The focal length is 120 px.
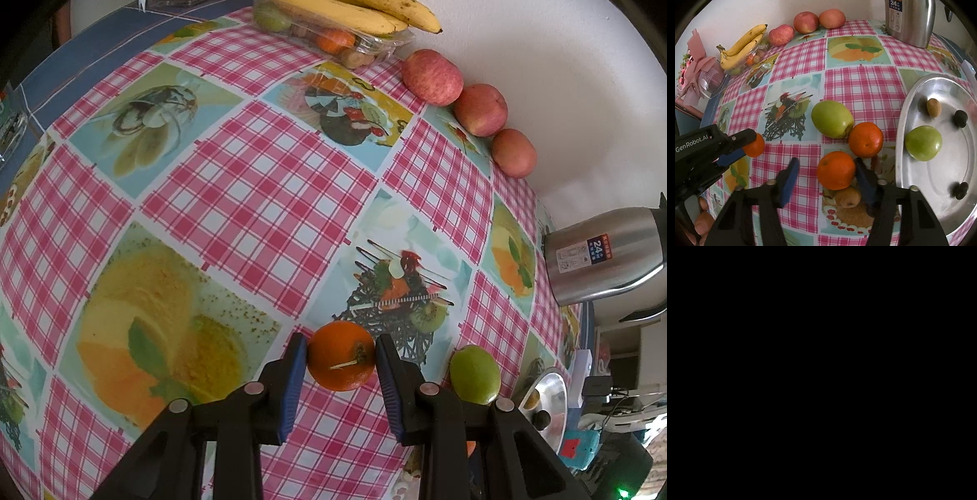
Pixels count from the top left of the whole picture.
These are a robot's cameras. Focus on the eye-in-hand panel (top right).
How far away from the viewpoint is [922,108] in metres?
0.115

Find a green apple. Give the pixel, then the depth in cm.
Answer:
[832,118], 11.4 cm

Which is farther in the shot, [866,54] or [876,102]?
[866,54]

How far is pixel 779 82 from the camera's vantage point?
0.665 feet

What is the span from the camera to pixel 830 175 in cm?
9.5

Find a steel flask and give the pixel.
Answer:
(909, 21)

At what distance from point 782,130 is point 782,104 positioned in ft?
0.158

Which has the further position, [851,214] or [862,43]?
[862,43]

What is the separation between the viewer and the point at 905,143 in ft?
0.310

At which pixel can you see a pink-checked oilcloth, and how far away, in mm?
(863, 91), 150 mm

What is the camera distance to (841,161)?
0.099 metres

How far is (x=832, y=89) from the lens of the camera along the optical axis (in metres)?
0.164

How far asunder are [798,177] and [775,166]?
0.041m

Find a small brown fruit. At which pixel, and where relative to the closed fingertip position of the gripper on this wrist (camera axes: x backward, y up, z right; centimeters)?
(847,196), offset (3.1, -2.9, 2.1)

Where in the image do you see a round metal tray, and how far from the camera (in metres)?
(907, 106), 0.097 metres

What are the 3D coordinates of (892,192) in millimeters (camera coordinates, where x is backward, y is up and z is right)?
(-59, -41, 45)

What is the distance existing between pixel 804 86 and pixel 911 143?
172 mm

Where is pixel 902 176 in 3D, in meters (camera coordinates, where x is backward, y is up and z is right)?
(-0.086, -0.044, 0.074)

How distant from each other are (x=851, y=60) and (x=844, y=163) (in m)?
0.169

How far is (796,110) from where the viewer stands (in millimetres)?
170

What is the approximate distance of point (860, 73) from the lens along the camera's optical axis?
0.526ft
